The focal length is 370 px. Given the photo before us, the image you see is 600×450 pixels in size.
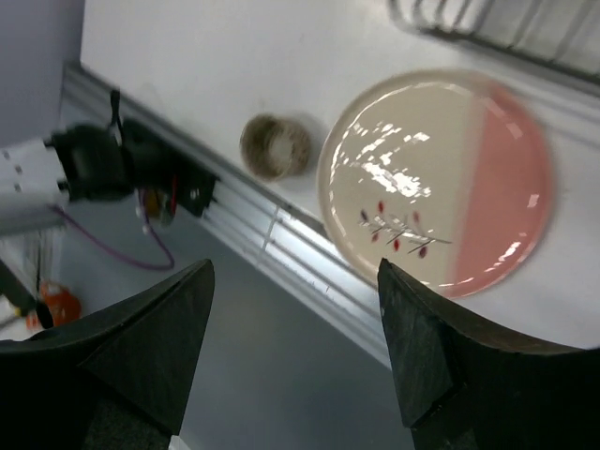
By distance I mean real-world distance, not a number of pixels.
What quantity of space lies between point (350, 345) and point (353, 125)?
0.244 meters

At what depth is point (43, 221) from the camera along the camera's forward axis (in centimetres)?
66.0

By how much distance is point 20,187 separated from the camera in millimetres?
376

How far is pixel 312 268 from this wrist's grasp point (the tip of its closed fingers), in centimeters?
28.4

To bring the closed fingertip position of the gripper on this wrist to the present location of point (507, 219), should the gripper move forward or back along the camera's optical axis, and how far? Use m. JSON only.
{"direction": "forward", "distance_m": 0.156}

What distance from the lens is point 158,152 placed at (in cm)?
49.9

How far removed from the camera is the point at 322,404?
1.500 ft

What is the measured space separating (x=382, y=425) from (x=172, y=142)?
1.485 feet

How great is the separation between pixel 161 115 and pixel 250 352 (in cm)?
36.1

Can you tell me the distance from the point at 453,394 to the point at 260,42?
1.393 feet

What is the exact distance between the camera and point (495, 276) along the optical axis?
0.317 metres

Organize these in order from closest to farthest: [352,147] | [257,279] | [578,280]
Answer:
[578,280]
[352,147]
[257,279]

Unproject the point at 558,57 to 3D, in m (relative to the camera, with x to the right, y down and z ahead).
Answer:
(0.186, -0.123, 0.270)

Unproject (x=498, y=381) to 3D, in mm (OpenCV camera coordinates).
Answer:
(28, 23, 53)

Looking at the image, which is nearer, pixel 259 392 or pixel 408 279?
pixel 408 279

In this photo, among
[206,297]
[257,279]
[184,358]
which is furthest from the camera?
[257,279]

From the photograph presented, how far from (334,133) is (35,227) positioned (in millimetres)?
592

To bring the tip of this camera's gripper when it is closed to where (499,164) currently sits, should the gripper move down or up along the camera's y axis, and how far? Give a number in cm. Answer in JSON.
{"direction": "up", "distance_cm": 6.7}

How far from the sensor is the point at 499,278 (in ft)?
1.035

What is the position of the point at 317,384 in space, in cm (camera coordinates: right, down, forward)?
(1.2, 20.1, 45.8)

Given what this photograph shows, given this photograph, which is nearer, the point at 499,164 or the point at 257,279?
the point at 499,164

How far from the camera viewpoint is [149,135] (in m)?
0.533

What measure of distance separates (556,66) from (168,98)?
1.490 feet

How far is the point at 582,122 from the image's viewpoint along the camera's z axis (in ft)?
0.891

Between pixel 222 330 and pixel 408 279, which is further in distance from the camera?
pixel 222 330

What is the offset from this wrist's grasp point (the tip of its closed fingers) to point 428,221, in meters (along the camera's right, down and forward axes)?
(0.118, -0.020, 0.194)

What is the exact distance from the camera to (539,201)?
289mm
